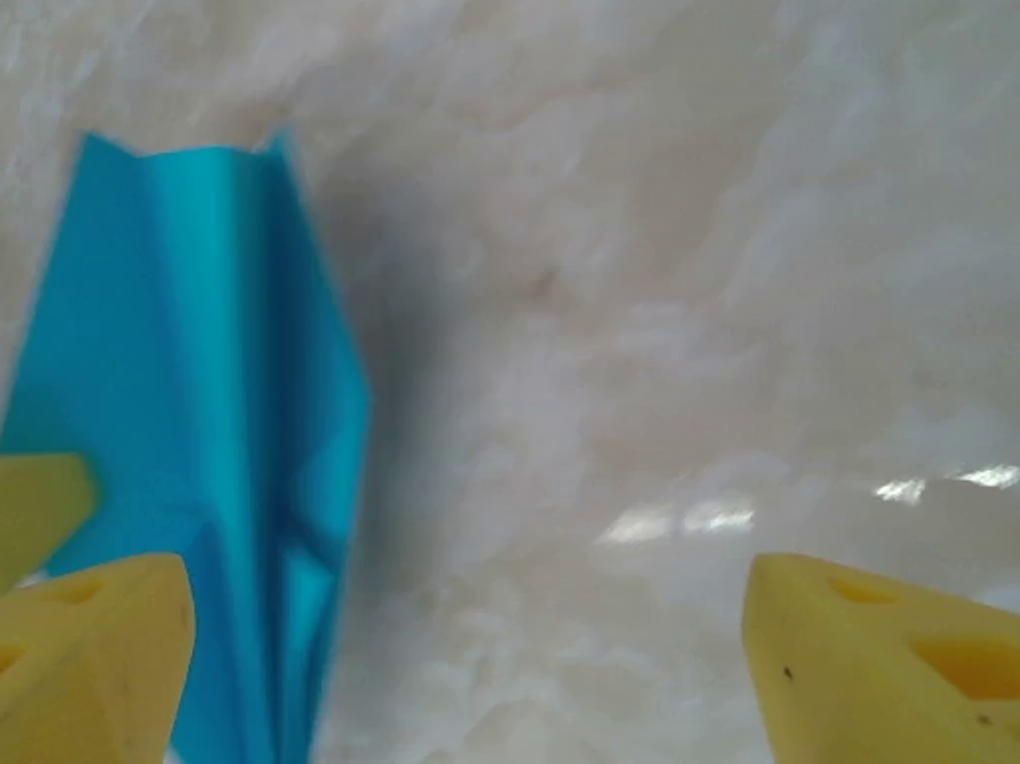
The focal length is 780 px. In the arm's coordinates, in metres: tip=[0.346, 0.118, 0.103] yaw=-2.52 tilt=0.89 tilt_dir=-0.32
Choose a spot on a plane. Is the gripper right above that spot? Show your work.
Plane: at (207, 387)
Going straight down, the gripper lands at: (722, 539)
Error right in the picture: about -0.101 m
Error up in the picture: about 0.034 m
Picture right, in the arm's axes = (cos(yaw), sin(yaw)) = (cos(-2.52), sin(-2.52)) = (-0.813, -0.582)
Picture up, in the arm's axes = (-sin(yaw), cos(yaw)) = (0.582, -0.813)
Move = error right * picture right + error up * picture up = -0.101 * (-0.813, -0.582) + 0.034 * (0.582, -0.813) = (0.102, 0.031) m
New position = tip + move = (0.346, 0.118) + (0.102, 0.031) = (0.448, 0.149) m
Distance to move = sqrt(0.102^2 + 0.031^2) = 0.107 m
Lined up (within 0.02 m)? 0.107 >= 0.02, so no
